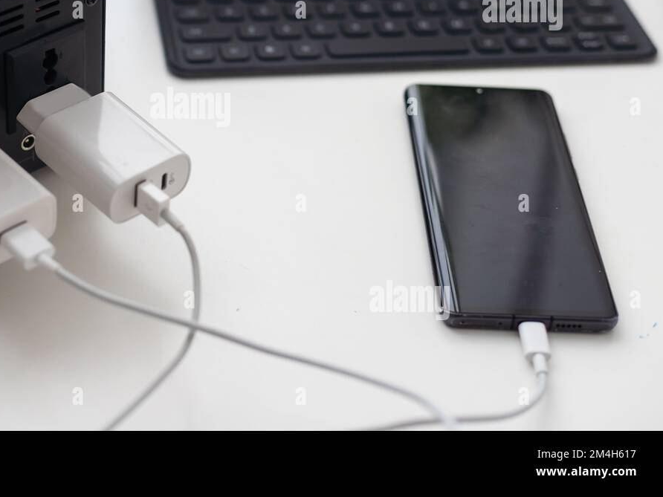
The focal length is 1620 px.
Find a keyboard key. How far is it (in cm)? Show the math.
Location: (394, 47)
Opposite edges: (325, 47), (467, 44)
Apparent size = sqrt((467 - 325)**2 + (47 - 44)**2) = 142 px
Real size ~ 6.5 cm
Depth = focal length * real size / apparent size = 1620 * 6.5 / 142 = 74.2 cm
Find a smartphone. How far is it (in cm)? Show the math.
Location: (505, 211)
Opposite edges: (447, 85), (557, 330)
Apparent size = sqrt((557 - 447)**2 + (330 - 85)**2) = 269 px
Real size ~ 10.9 cm
Depth = focal length * real size / apparent size = 1620 * 10.9 / 269 = 65.6 cm
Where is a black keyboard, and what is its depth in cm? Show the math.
Location: (386, 15)
Opposite edges: (158, 15), (630, 11)
Apparent size = sqrt((630 - 158)**2 + (15 - 11)**2) = 472 px
Real size ~ 22.2 cm
Depth = focal length * real size / apparent size = 1620 * 22.2 / 472 = 76.2 cm
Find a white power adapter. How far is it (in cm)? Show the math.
Location: (105, 151)
Opposite edges: (26, 102), (175, 195)
Apparent size = sqrt((175 - 26)**2 + (195 - 102)**2) = 176 px
Real size ~ 6.6 cm
Depth = focal length * real size / apparent size = 1620 * 6.6 / 176 = 60.8 cm
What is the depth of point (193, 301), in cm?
62.5
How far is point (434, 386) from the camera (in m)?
0.601
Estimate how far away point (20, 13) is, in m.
0.609
